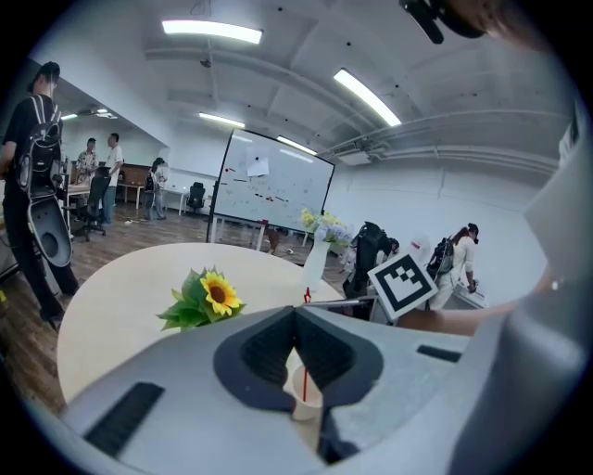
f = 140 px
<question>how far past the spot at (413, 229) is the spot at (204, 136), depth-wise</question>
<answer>3.5 ft</answer>
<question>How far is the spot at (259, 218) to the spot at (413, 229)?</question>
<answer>9.0 ft</answer>
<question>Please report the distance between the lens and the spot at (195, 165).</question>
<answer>11.4 ft</answer>
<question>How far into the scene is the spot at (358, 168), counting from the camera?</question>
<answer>12.1 ft</answer>
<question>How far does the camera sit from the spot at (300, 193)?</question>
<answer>4.9 ft</answer>
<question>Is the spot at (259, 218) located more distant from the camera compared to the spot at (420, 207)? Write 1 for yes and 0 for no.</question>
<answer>0</answer>
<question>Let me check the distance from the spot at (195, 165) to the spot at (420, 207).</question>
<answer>19.2 ft</answer>
